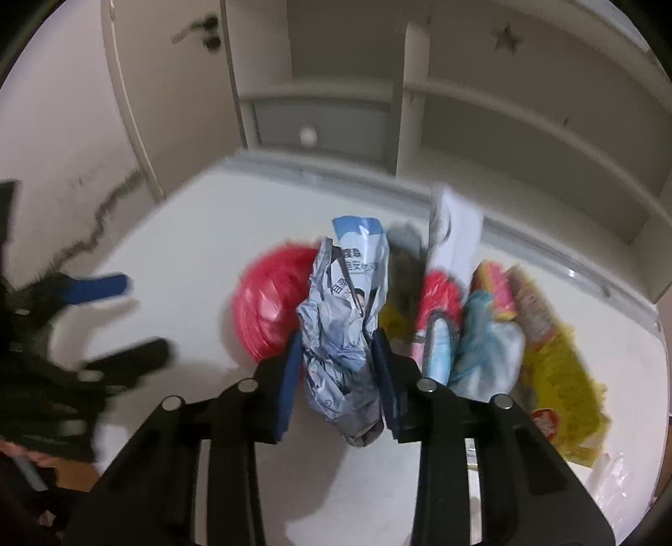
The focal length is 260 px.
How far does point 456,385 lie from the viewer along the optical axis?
4.12 inches

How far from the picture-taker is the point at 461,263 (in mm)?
145

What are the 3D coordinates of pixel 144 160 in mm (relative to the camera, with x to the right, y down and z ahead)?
(-983, -587, 940)

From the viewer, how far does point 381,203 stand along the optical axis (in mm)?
273

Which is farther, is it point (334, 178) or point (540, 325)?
point (334, 178)

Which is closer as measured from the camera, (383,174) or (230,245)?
(230,245)

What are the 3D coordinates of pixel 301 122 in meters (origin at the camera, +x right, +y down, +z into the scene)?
(-0.051, -0.217, 0.319)

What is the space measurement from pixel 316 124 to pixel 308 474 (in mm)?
379

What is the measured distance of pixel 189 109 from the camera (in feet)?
2.31

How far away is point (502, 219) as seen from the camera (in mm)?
254

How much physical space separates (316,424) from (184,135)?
1.09 m

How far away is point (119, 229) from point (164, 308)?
1.42 m

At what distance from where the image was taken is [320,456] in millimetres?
126

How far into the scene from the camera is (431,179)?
30.4 cm

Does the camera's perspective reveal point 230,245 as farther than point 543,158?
No

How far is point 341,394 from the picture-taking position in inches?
4.10

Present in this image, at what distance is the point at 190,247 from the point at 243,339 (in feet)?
0.52

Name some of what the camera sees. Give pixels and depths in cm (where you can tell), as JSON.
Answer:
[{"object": "light blue crumpled bag", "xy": [487, 348], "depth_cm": 10.3}, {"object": "pale blue tube-shaped packet", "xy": [439, 348], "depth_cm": 11.4}, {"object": "white folded wrapper", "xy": [455, 235], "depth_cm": 15.5}, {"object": "round red plastic lid", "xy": [269, 306], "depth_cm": 15.3}, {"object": "yellow snack bag", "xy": [558, 369]}]
